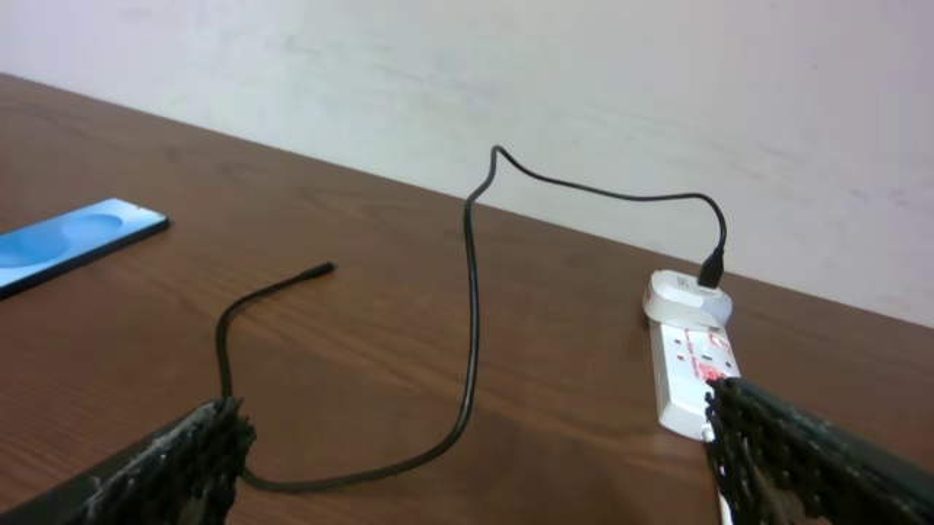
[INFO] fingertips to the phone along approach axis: 0.280 m
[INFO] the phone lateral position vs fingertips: Left: 0.335 m
